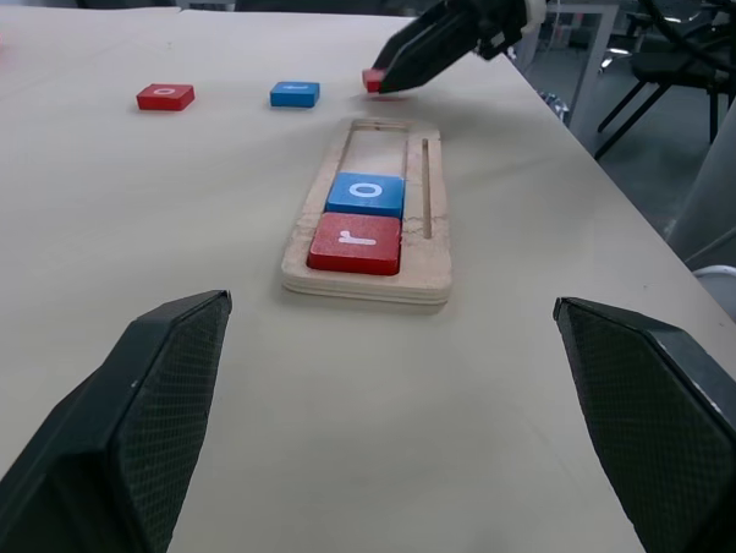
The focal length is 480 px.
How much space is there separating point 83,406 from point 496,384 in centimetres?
10.3

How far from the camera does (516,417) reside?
12.3 cm

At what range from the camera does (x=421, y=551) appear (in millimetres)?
94

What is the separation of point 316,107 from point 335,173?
0.115 meters

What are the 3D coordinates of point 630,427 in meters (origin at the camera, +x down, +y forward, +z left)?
(0.024, 0.075, -0.041)

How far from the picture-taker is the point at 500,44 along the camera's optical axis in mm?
297

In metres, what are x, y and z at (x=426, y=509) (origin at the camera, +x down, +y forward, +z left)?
(0.050, 0.102, -0.012)

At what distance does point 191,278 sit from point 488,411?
0.353 feet

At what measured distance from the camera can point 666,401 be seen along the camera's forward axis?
67 millimetres

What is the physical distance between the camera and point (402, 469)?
0.110m

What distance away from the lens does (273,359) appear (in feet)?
0.450

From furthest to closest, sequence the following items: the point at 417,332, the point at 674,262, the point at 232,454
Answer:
the point at 674,262 > the point at 417,332 > the point at 232,454

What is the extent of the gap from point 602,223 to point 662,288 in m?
0.046

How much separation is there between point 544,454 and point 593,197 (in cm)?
15.6

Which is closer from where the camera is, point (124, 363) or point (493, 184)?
point (124, 363)

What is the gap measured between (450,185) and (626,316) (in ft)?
0.521

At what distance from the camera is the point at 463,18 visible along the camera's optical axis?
285mm

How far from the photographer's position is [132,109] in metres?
0.309

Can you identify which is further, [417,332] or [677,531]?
[417,332]

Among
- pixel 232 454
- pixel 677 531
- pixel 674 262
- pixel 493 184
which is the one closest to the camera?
pixel 677 531

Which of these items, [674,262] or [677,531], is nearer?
[677,531]

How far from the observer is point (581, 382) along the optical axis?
0.094 meters

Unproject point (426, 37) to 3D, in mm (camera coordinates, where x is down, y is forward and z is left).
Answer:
(-145, 293, -35)
